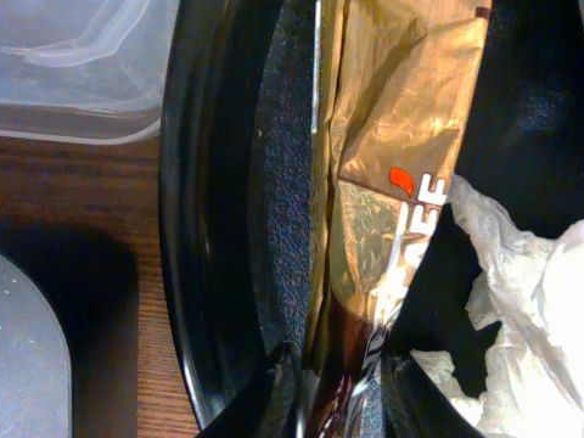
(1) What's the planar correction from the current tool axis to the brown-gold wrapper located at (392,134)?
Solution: right: 0.4 in / up: 2.2 in
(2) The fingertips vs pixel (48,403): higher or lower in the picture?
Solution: higher
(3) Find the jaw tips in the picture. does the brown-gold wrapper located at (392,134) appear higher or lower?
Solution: higher
